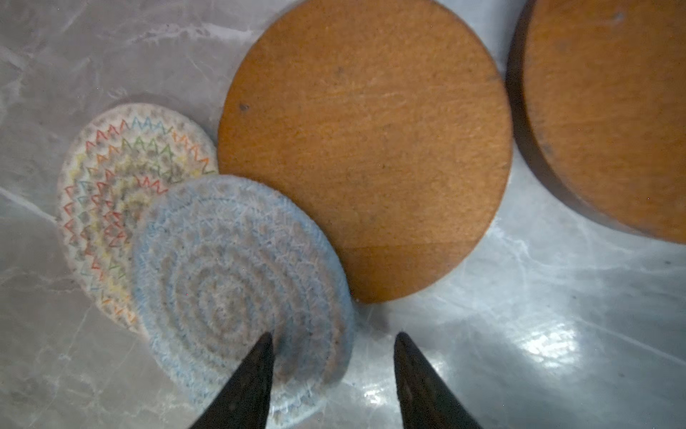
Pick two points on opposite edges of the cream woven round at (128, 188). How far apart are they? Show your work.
Physical size ≈ 10.0 cm
Endpoints: (81, 284), (168, 110)
Apparent size = sqrt((168 - 81)^2 + (284 - 110)^2) = 195 px
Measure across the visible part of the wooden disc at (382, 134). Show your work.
Physical size ≈ 10.5 cm
Endpoints: (269, 28), (484, 231)
Apparent size = sqrt((484 - 269)^2 + (231 - 28)^2) = 296 px
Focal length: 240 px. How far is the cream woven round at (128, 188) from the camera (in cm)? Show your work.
Distance = focal length * physical size / apparent size = 240 * 10.0 / 195 = 12.3 cm
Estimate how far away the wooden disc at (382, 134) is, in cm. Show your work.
Distance = focal length * physical size / apparent size = 240 * 10.5 / 296 = 8.5 cm
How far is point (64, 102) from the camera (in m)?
0.13
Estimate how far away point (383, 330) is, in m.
0.11
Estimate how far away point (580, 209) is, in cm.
8.4
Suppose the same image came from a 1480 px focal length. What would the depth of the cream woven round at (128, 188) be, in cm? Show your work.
Distance = focal length * physical size / apparent size = 1480 * 10.0 / 195 = 75.9 cm
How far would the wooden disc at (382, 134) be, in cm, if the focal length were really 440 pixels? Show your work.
Distance = focal length * physical size / apparent size = 440 * 10.5 / 296 = 15.6 cm
